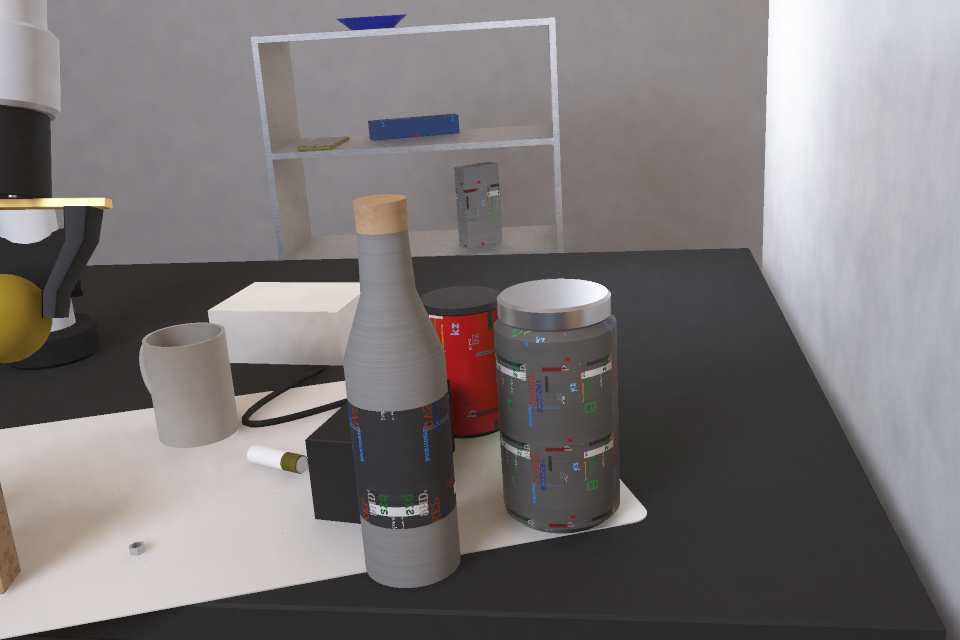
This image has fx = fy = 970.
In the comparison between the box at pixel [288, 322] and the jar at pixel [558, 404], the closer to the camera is the jar.
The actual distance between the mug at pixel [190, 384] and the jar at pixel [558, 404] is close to 34.0 centimetres.
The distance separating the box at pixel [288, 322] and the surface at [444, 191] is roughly 259.2 centimetres.
